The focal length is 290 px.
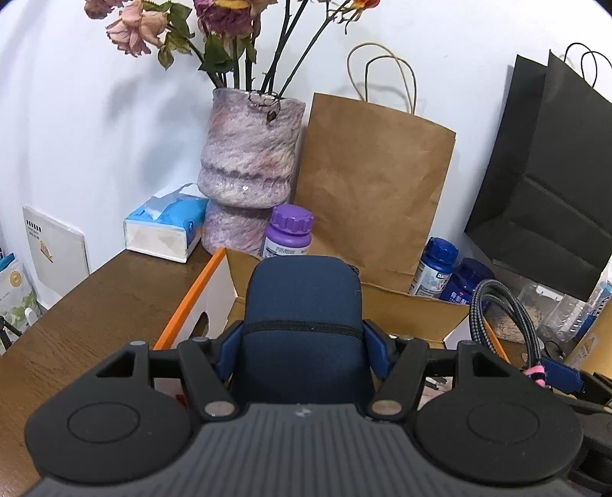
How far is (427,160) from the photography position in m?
0.333

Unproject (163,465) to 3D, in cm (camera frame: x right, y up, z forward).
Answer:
(-2.6, -3.9, 3.7)

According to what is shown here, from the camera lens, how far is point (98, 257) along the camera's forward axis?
632mm

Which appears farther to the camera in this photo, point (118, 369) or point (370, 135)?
point (370, 135)

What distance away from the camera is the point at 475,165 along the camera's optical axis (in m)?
0.381

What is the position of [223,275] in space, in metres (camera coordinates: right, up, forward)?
(-0.086, -0.022, 0.297)

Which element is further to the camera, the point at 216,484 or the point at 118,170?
the point at 118,170

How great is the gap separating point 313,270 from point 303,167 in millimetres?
271

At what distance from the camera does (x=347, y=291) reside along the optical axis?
14.6 cm

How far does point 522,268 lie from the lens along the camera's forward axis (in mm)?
317

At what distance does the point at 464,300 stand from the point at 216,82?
476 millimetres

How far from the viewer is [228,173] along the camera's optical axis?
1.081 ft

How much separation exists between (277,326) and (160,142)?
1.607ft

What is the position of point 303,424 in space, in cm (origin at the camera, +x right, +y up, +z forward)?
(0.0, -3.6, 5.4)

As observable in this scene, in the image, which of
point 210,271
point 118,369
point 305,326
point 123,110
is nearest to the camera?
point 118,369

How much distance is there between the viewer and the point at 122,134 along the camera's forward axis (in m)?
0.467

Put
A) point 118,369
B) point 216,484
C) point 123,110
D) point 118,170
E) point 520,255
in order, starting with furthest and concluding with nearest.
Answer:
point 118,170 > point 123,110 > point 520,255 > point 118,369 > point 216,484

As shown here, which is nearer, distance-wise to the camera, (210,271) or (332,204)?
(210,271)

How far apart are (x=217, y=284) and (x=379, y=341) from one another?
0.677ft

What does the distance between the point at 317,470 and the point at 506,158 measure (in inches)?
17.24

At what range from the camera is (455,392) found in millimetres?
60

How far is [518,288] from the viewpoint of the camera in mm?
352

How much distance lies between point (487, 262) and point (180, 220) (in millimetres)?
500
